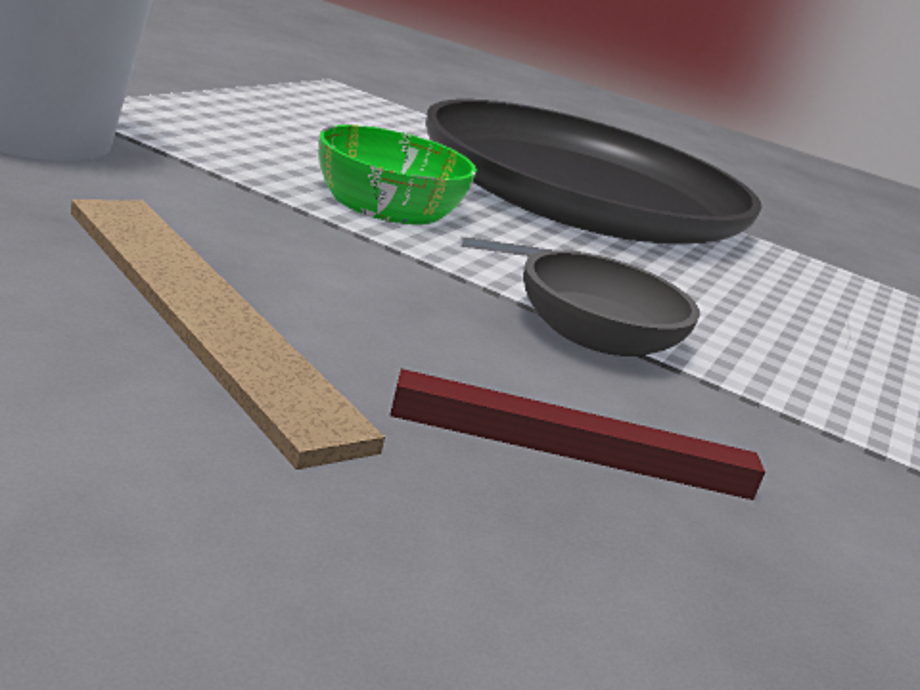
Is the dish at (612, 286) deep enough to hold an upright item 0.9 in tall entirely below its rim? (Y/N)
N

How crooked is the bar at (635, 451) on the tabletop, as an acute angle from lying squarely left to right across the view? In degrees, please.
3

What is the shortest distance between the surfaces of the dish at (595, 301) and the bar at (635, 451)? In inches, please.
2.0

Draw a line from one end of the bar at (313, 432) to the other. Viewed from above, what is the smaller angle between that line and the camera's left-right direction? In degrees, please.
53

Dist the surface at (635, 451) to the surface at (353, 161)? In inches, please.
7.0

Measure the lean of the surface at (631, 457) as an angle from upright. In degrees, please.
0

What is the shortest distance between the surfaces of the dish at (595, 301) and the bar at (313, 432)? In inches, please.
3.5

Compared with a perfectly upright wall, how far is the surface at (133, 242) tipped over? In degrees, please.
90

